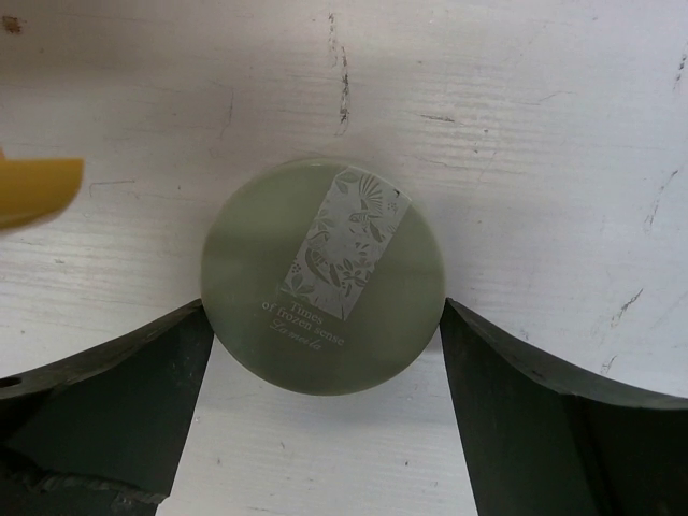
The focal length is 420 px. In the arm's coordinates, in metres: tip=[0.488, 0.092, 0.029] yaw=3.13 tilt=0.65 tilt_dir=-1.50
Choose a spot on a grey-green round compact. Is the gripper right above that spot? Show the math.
Grey-green round compact: at (324, 247)
Spot straight below the gripper: (326, 311)
Gap right in the image ≈ 0.002 m
Gap up in the image ≈ 0.028 m
Image right, in the arm's axes = (cos(yaw), sin(yaw)) = (cos(3.13), sin(3.13)) = (-1.000, 0.012)
Image up, in the arm's axes = (-sin(yaw), cos(yaw)) = (-0.012, -1.000)
Move = gap right · image right + gap up · image up = 0.002 · (-1.000, 0.012) + 0.028 · (-0.012, -1.000) = (-0.002, -0.028) m
Target = tip + move = (0.488, 0.092) + (-0.002, -0.028) = (0.486, 0.064) m
Distance to move = √((-0.002)² + (-0.028)²) = 0.028 m
Lined up (within 0.02 m)? 0.028 ≥ 0.02, so no
